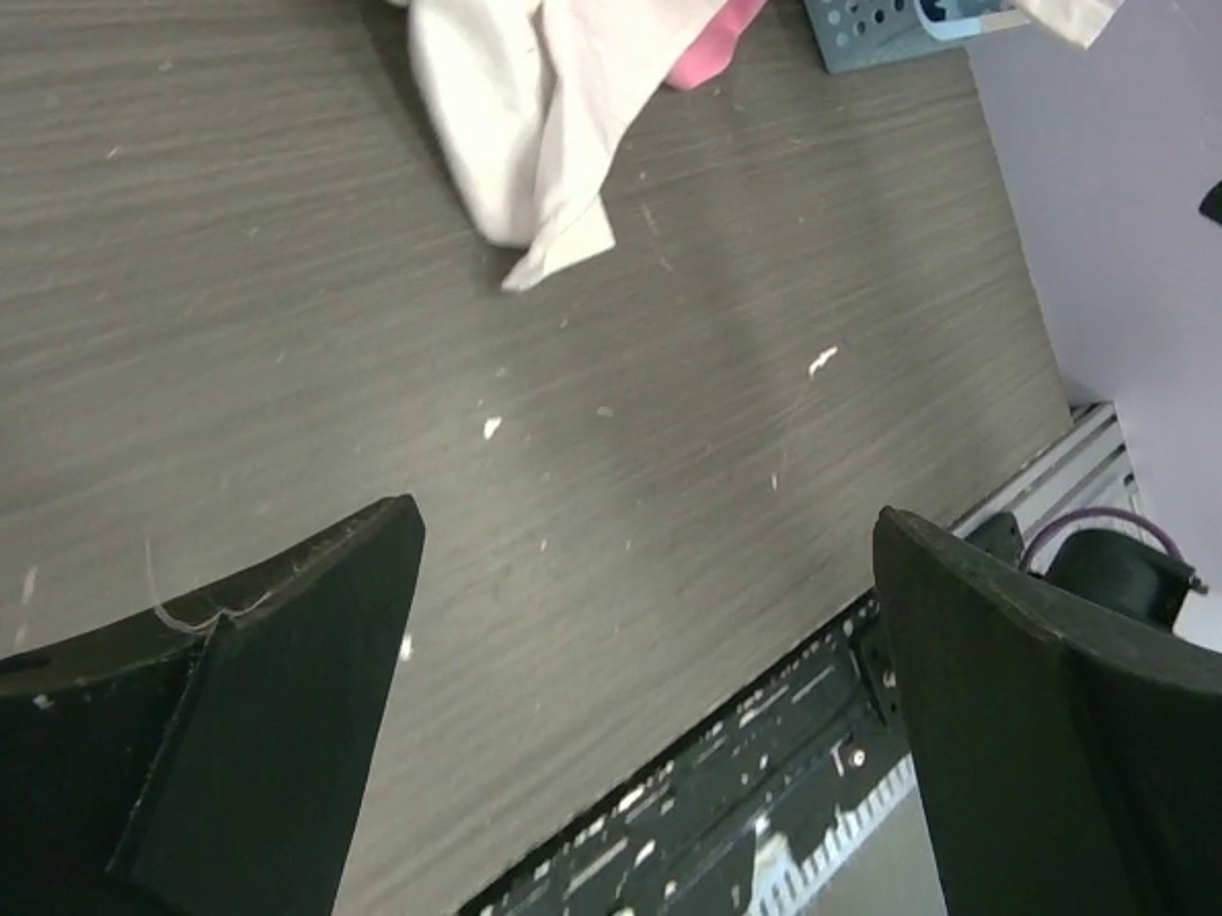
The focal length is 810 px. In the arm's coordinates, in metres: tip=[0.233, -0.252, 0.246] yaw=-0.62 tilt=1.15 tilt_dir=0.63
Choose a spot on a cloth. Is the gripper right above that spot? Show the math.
Cloth: at (545, 31)
Where the gripper would land: (332, 539)
Offset right in the picture ≈ 0.065 m
Offset up in the picture ≈ 0.236 m
Picture right, in the arm's axes = (cos(yaw), sin(yaw)) = (cos(-0.62), sin(-0.62)) = (0.814, -0.581)
Picture up, in the arm's axes = (-sin(yaw), cos(yaw)) = (0.581, 0.814)
Move = offset right × picture right + offset up × picture up = 0.065 × (0.814, -0.581) + 0.236 × (0.581, 0.814) = (0.190, 0.154) m
Target = tip + move = (0.233, -0.252) + (0.190, 0.154) = (0.423, -0.098) m
Length of the move = √(0.190² + 0.154²) = 0.245 m
Lined up (within 0.02 m)? 0.245 ≥ 0.02, so no
